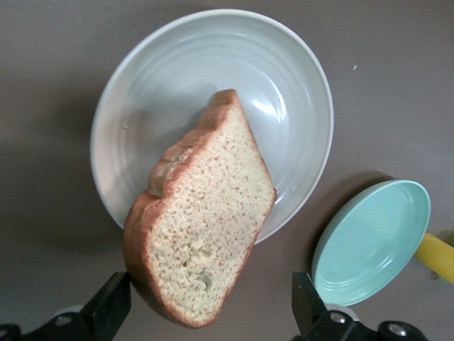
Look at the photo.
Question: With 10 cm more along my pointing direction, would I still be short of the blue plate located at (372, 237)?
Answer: Yes

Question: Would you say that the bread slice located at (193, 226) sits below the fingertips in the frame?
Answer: No

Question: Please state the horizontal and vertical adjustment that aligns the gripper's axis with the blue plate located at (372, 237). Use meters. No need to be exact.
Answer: Right by 0.22 m / down by 0.05 m

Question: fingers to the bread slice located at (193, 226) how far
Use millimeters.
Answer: Roughly 37 mm

